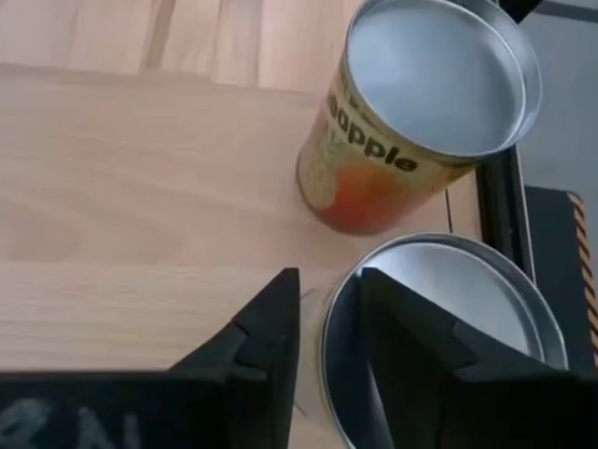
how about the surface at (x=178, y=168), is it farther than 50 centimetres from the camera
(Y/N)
N
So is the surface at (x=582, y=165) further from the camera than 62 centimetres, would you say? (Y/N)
Y
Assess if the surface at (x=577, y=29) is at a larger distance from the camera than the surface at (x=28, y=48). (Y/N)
Y
